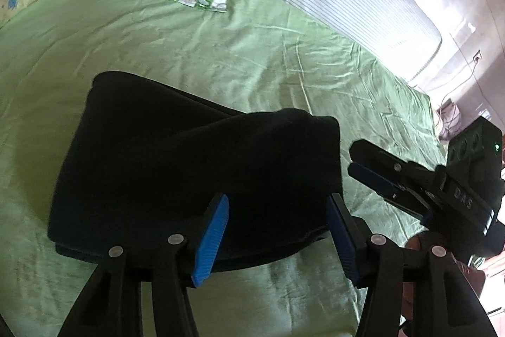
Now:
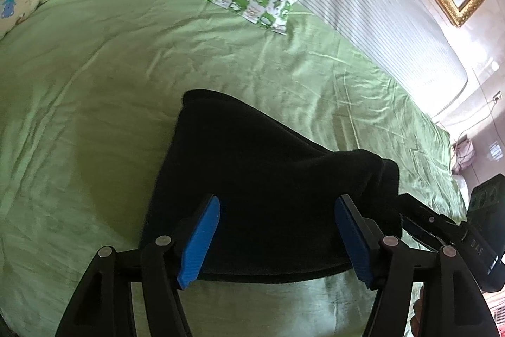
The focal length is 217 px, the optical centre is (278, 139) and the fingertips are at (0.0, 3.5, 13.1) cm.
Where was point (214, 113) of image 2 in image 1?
[111, 93]
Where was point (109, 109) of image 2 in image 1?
[41, 111]
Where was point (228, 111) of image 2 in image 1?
[123, 88]
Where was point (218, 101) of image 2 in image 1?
[117, 81]
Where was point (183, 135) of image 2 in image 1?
[85, 119]
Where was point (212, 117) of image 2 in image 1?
[108, 97]
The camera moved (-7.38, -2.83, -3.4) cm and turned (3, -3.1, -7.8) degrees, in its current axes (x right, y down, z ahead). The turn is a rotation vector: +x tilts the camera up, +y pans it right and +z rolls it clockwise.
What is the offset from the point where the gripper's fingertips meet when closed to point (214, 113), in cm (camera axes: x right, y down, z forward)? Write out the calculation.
Match in image 1: (111, 93)
Lens distortion: too large to triangulate
Estimated depth ~ 18.8 cm
Right of the camera ~ -5.7 cm
Down from the camera ~ -2.3 cm
From the fingertips = (right, down, depth) - fingertips = (-5.7, -2.3, 18.8) - (0.0, 3.5, 13.1) = (-5.7, -5.8, 5.7) cm
If I closed now, would that point be between the fingertips? no
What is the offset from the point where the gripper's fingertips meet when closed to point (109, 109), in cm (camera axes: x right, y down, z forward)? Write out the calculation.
Match in image 1: (41, 111)
Lens distortion: too large to triangulate
Estimated depth ~ 17.9 cm
Right of the camera ~ -18.0 cm
Down from the camera ~ -3.2 cm
From the fingertips = (right, down, depth) - fingertips = (-18.0, -3.2, 17.9) - (0.0, 3.5, 13.1) = (-18.0, -6.7, 4.8) cm
If I closed now, would that point be between the fingertips? no
